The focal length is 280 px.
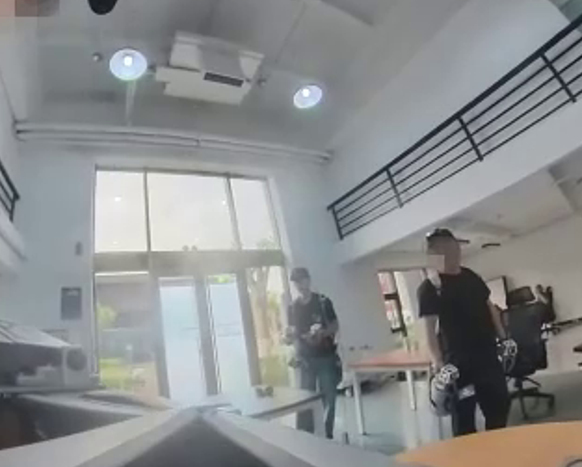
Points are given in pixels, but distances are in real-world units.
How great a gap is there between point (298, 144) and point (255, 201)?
217.0 centimetres

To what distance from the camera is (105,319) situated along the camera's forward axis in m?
4.335

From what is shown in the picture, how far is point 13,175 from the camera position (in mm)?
3725

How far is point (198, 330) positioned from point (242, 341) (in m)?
1.086

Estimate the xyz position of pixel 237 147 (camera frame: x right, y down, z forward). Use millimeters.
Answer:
(-1266, -2152, 6857)

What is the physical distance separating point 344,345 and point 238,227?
12.871 ft

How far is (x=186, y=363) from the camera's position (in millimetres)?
5011

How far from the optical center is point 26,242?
3.669 metres

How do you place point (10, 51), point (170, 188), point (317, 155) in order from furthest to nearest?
point (317, 155)
point (170, 188)
point (10, 51)

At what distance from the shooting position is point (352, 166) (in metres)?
7.746

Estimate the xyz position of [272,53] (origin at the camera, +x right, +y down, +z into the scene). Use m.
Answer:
(-0.227, -4.230, 6.199)

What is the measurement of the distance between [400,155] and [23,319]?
8.340 meters

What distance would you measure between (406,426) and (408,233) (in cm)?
400.8

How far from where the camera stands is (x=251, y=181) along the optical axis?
7764 millimetres

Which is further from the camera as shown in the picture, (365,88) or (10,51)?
(365,88)

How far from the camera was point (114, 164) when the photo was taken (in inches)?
213.40

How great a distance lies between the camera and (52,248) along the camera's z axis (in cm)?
395.8

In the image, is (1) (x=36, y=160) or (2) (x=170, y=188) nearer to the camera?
(1) (x=36, y=160)

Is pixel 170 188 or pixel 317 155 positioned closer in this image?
pixel 170 188

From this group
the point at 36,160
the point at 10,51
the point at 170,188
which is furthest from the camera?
the point at 170,188

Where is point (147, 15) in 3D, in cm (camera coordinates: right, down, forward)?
(-241.7, -434.8, 430.3)

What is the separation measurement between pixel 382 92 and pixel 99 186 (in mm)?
7014

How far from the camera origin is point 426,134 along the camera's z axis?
6004mm
